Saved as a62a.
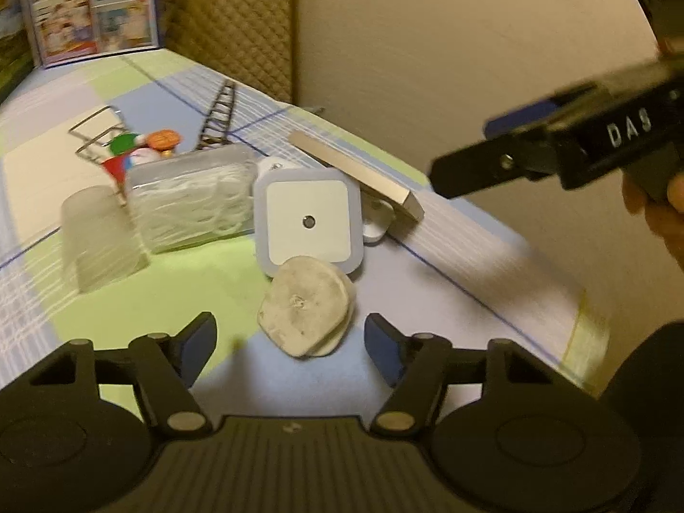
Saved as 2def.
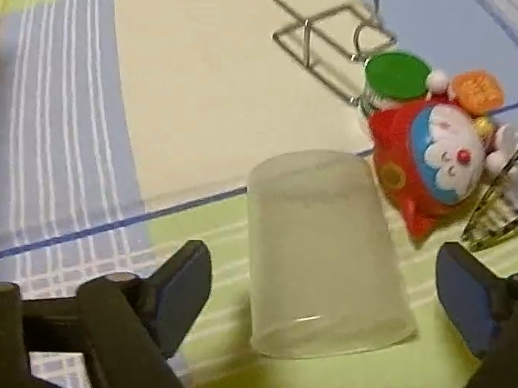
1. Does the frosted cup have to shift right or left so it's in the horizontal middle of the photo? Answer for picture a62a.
right
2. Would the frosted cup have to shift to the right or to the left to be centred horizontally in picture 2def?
left
